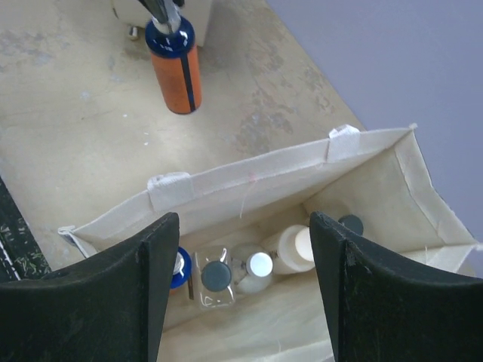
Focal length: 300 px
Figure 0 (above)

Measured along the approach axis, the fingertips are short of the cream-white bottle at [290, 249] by 11.3 cm.
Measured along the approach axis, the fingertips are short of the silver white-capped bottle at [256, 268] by 7.1 cm.
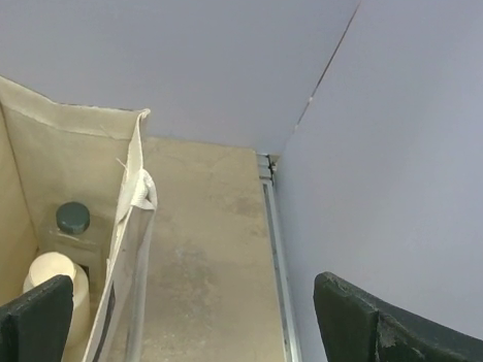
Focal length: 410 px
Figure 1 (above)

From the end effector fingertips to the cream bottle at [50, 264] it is 31.3 cm.
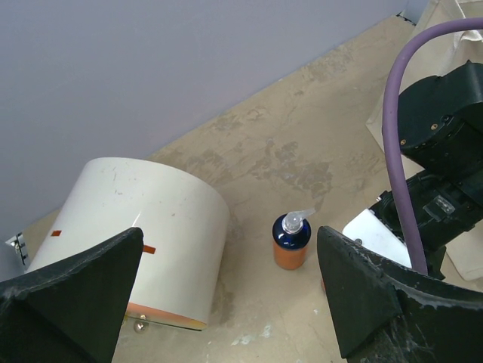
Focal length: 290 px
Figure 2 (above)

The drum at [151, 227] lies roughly 21.0 cm from the fingertips.
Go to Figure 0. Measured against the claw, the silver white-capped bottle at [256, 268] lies right.
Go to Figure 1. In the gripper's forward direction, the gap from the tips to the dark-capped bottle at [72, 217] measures 20.8 cm.
